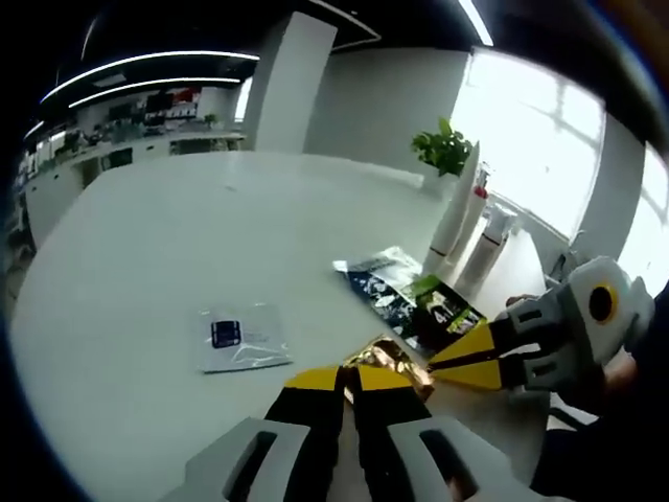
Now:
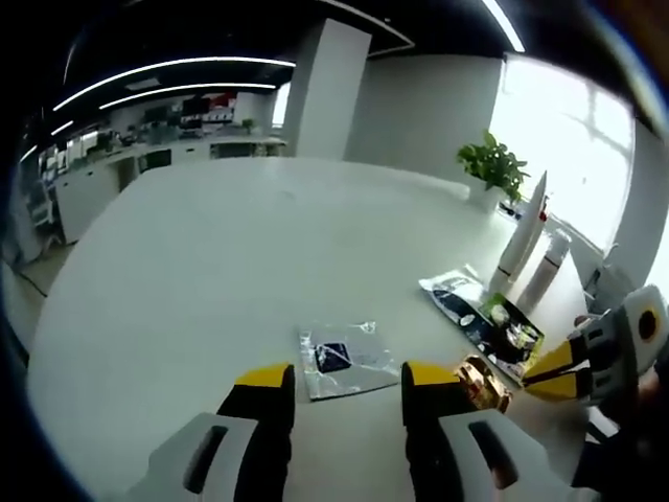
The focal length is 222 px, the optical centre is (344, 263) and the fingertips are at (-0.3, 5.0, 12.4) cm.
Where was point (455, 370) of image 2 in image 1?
[359, 353]
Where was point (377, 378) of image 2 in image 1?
[268, 355]
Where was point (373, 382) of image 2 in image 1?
[264, 359]
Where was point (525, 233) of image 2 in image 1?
[457, 209]
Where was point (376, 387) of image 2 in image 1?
[269, 364]
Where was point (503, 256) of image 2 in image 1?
[435, 235]
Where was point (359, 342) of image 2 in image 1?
[255, 321]
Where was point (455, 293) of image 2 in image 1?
[375, 274]
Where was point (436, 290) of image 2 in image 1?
[352, 271]
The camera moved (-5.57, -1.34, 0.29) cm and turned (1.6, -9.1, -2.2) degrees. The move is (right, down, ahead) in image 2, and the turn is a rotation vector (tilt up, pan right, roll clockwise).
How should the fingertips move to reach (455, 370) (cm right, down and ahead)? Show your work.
Match in image 1: (359, 353)
Lens distortion: too large to triangulate
Depth by eye ≈ 14.4 cm
Right of the camera ≈ 8.7 cm
Down from the camera ≈ 8.4 cm
Offset = (right, down, depth) − fingertips = (8.7, 8.4, 14.4) − (-0.3, 5.0, 12.4) = (9.0, 3.4, 2.0) cm
Between the fingers? no
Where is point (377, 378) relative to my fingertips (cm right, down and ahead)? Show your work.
Match in image 1: (268, 355)
Lens distortion: too large to triangulate
Depth by eye ≈ 13.8 cm
Right of the camera ≈ 2.3 cm
Down from the camera ≈ 7.9 cm
Offset = (right, down, depth) − fingertips = (2.3, 7.9, 13.8) − (-0.3, 5.0, 12.4) = (2.6, 2.9, 1.4) cm
Between the fingers? no
